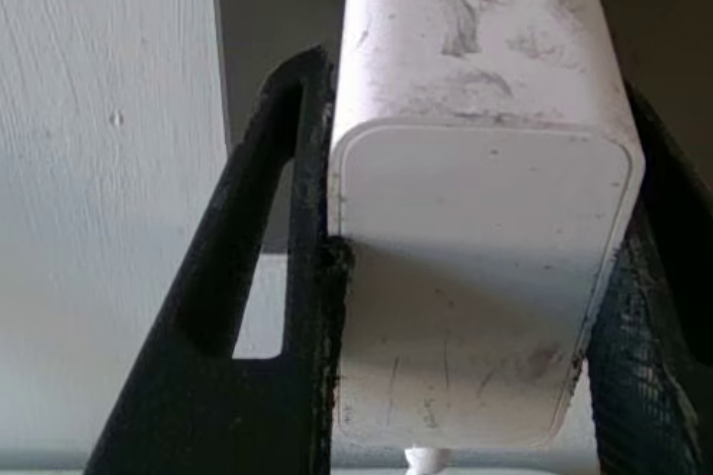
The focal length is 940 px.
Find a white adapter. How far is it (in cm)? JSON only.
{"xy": [484, 150], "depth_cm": 9.2}
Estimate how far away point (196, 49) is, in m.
0.157
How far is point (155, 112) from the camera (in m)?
0.164
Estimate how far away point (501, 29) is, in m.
0.103
